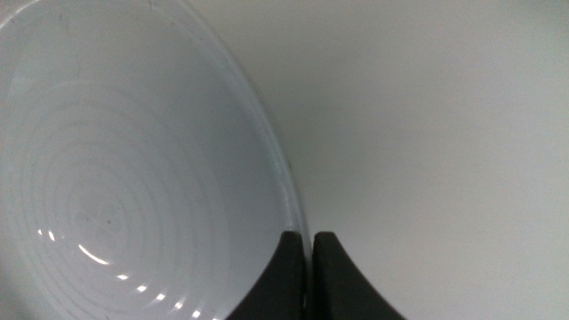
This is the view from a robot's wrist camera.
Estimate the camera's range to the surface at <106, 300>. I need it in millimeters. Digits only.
149
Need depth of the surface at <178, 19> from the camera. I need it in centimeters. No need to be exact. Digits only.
20
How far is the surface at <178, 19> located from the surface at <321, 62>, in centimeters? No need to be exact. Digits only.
8
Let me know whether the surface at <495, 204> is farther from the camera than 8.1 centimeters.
Yes
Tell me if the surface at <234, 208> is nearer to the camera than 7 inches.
Yes
